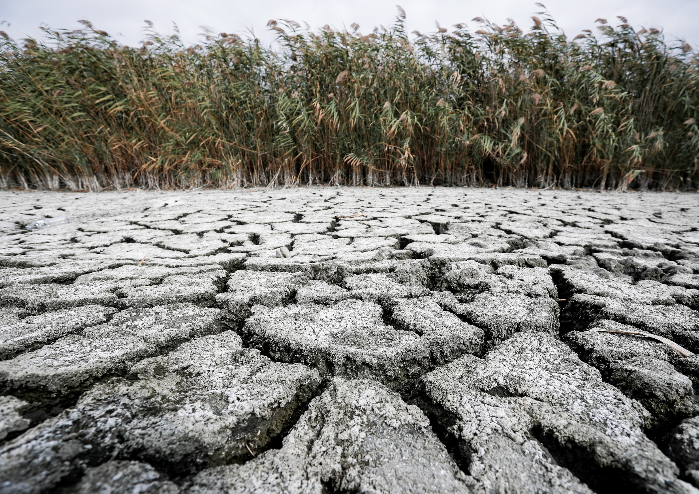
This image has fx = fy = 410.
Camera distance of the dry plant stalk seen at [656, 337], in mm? 679
